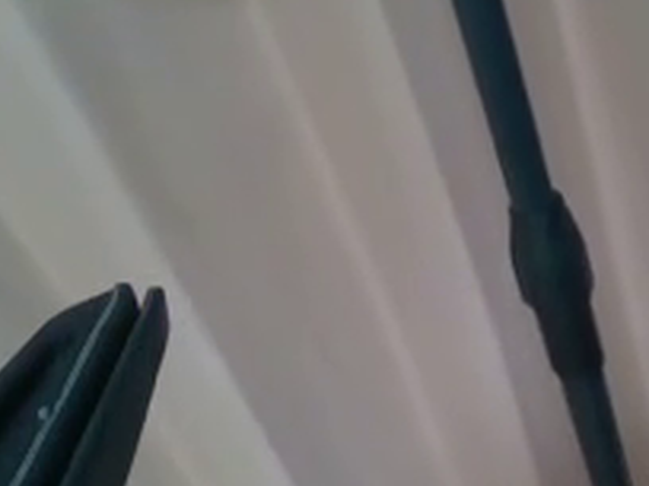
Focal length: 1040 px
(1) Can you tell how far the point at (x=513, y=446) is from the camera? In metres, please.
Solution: 0.765
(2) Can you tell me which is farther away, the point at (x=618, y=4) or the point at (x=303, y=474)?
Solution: point at (x=303, y=474)
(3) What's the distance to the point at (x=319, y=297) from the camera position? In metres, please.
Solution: 0.711
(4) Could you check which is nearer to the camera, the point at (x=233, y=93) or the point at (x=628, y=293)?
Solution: point at (x=233, y=93)
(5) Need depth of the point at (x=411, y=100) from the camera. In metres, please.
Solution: 0.594
